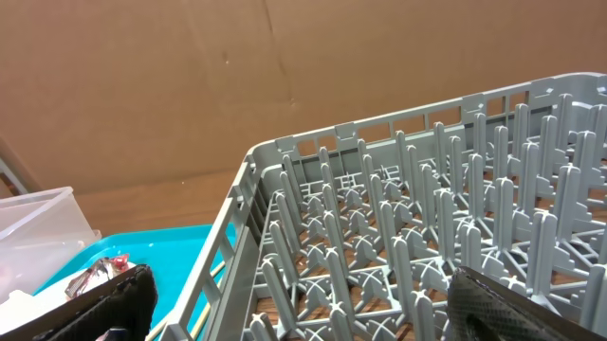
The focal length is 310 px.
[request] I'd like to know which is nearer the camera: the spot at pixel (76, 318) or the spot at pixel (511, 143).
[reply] spot at pixel (76, 318)
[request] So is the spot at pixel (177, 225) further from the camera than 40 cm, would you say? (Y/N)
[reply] Y
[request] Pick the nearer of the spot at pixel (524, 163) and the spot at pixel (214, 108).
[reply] spot at pixel (524, 163)
